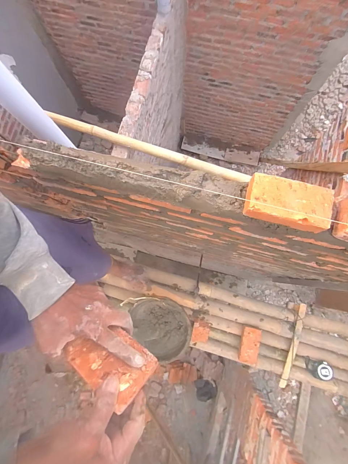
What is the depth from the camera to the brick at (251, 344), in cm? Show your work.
Opposite edges: (252, 327), (246, 365)
Actual size across the line of sight ≈ 17.7 cm
Apparent size = √((252 - 246)² + (365 - 327)²) = 38 px
Focal length ≈ 240 px
Depth = focal length · actual size / apparent size = 240 · 17.7 / 38 = 111.8 cm
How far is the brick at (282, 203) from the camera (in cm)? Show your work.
Opposite edges: (246, 192), (332, 214)
Actual size across the line of sight ≈ 17.2 cm
Apparent size = √((332 - 246)² + (214 - 192)²) = 89 px
Depth = focal length · actual size / apparent size = 240 · 17.2 / 89 = 46.4 cm
